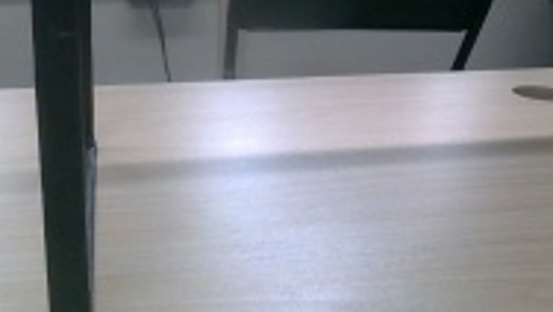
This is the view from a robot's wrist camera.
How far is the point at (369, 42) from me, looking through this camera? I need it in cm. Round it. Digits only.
165

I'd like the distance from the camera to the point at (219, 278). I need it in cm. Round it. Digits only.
26

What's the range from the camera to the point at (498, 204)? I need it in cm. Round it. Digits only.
34

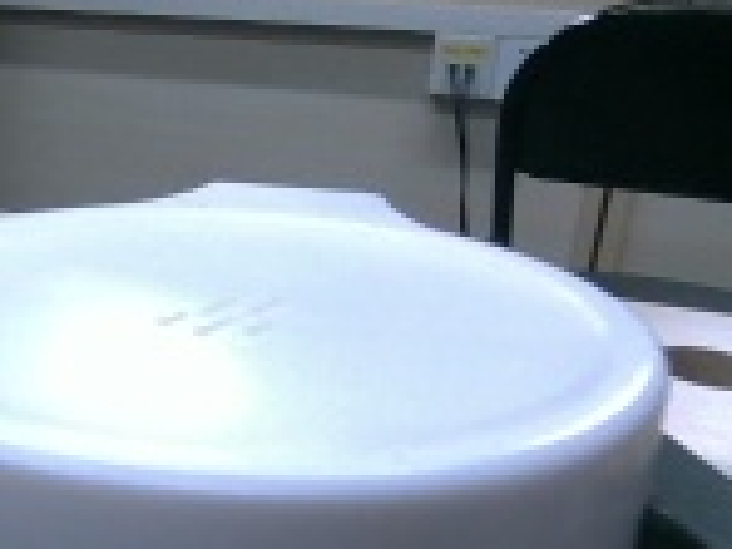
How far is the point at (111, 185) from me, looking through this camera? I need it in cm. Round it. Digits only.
178

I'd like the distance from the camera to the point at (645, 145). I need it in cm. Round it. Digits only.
101

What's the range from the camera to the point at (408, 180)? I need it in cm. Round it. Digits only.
169

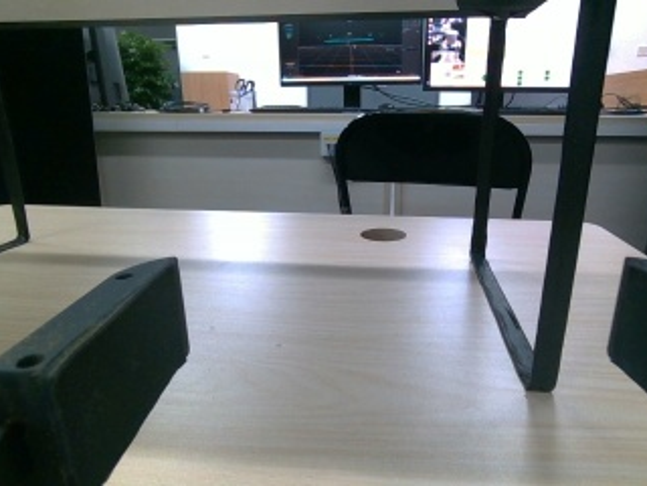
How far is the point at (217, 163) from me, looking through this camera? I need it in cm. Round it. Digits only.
168

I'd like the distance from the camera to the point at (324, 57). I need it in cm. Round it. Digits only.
185

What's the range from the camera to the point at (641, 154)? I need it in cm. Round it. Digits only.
138

